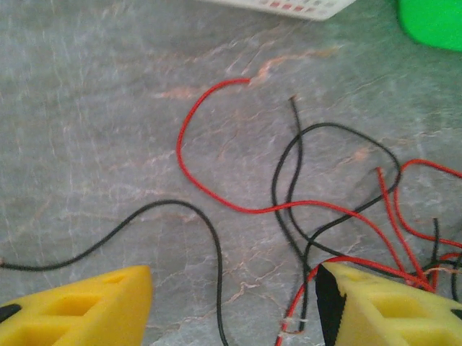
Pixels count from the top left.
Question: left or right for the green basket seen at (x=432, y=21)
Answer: Right.

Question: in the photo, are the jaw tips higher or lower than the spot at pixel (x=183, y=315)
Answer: Higher.

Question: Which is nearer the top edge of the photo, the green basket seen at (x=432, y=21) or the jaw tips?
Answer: The green basket seen at (x=432, y=21).

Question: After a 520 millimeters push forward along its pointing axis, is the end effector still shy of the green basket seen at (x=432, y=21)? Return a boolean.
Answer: False

